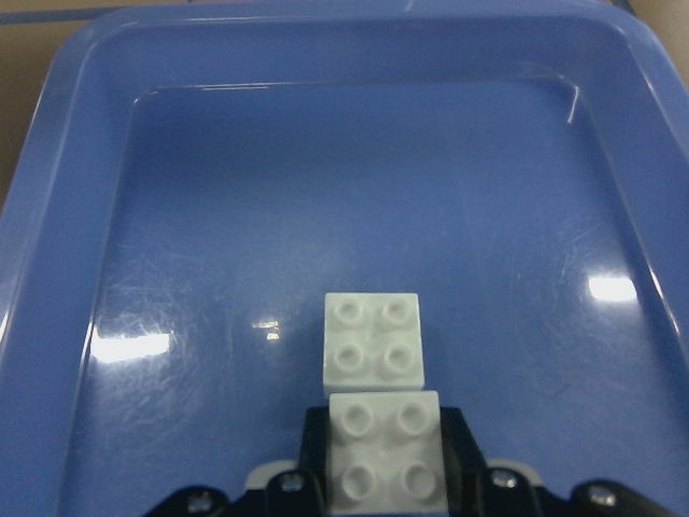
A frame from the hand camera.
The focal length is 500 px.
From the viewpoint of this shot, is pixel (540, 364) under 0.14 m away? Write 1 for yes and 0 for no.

0

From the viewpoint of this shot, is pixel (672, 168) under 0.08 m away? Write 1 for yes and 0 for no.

0

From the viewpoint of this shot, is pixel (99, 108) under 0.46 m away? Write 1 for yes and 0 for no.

1

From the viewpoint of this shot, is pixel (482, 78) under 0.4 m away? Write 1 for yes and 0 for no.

1

